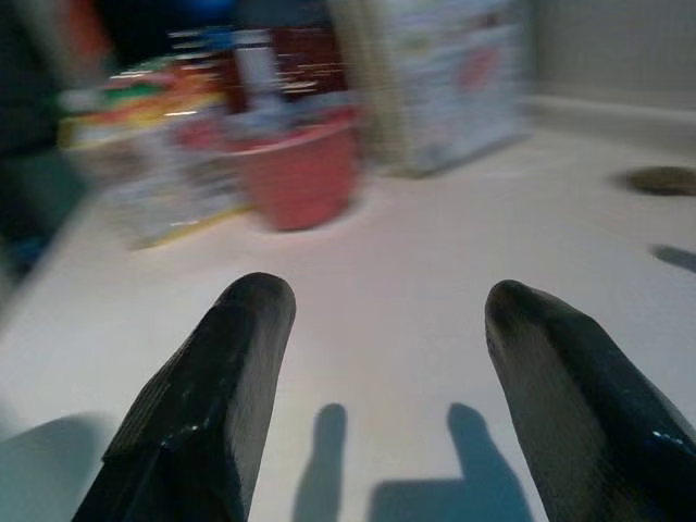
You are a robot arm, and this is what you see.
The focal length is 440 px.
- If I'm looking through this camera, how far away is the point at [87, 154] (mm)? Tell me briefly.
- Maybe 389 mm.
- Guess how far the point at [243, 67] is from the lens. Measure in mm. Tell me briefly.
- Maybe 407 mm.
- Estimate how far from the lens the point at [429, 171] is. Measure in mm. Tell me briefly.
- Estimated at 409 mm.
- Compute the norm of the vector from the point at [117, 244] to the point at [137, 255]. Measure in mm. Tell me briefly.
- About 62 mm, straight-line.
- For the point at [117, 244] and the point at [331, 224], which is farther from the camera? Answer in a sentence.
- The point at [117, 244] is further.
